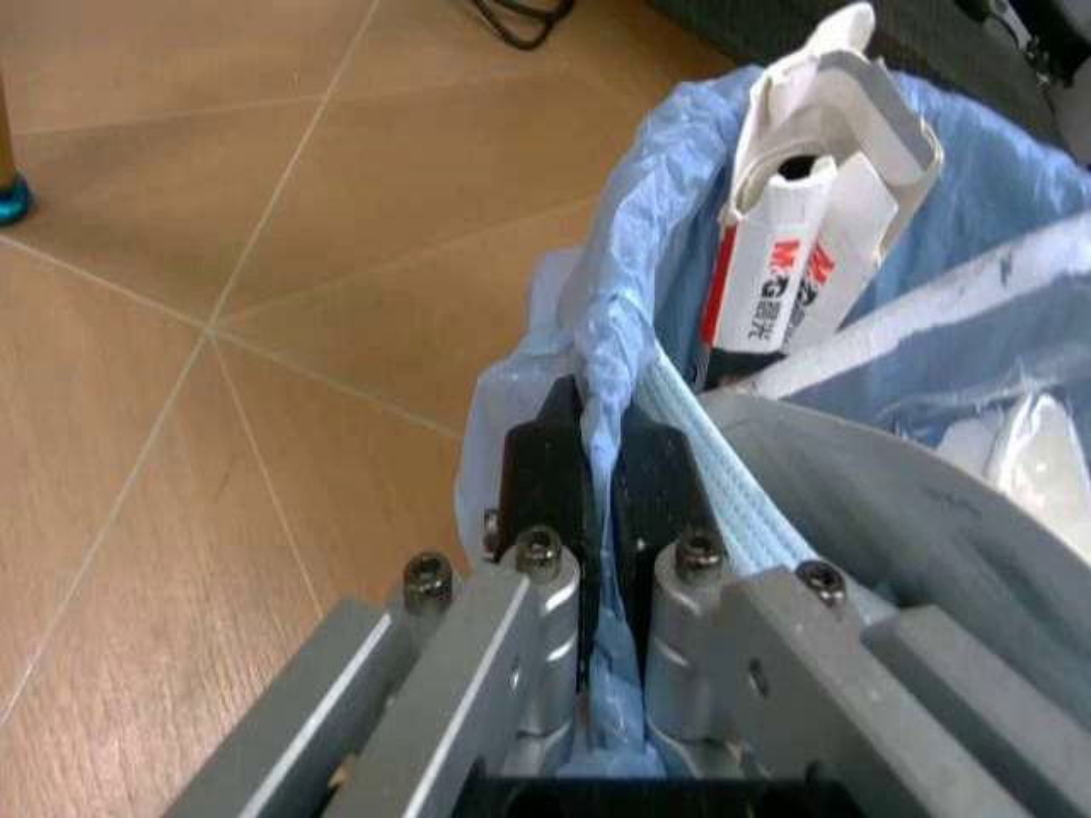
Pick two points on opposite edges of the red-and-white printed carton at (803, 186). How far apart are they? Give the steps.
Real size ~ 4.5 cm
Edges: (732, 169), (915, 213)
Apparent size = sqrt((915 - 732)**2 + (213 - 169)**2) = 188 px
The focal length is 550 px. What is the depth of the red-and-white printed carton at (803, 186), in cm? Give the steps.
Depth = focal length * real size / apparent size = 550 * 4.5 / 188 = 13.2 cm
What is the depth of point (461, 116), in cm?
52.4
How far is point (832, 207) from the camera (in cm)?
13.4
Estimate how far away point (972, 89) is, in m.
0.774
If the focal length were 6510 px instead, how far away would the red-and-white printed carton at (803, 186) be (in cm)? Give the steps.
Depth = focal length * real size / apparent size = 6510 * 4.5 / 188 = 155.8 cm
